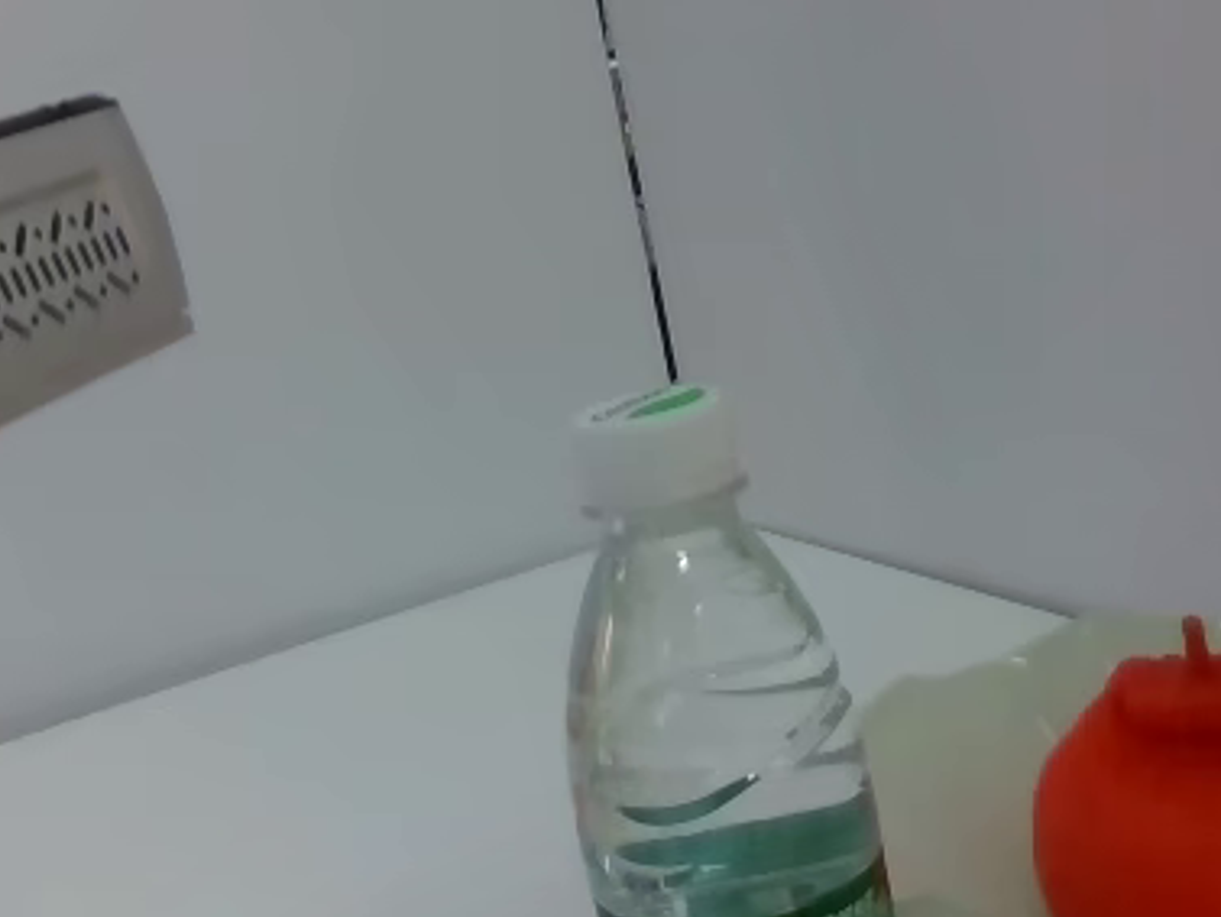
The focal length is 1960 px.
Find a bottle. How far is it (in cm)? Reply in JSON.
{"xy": [714, 756], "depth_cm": 37.1}
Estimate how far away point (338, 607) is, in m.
0.909
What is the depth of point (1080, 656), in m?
0.552
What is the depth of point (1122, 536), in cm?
69.8
